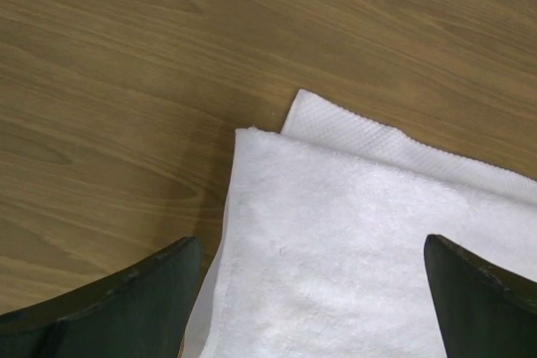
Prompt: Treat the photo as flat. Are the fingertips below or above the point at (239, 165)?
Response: below

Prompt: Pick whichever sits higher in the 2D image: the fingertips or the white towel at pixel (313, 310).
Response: the fingertips

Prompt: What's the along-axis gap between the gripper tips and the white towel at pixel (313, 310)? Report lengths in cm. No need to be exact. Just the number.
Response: 4

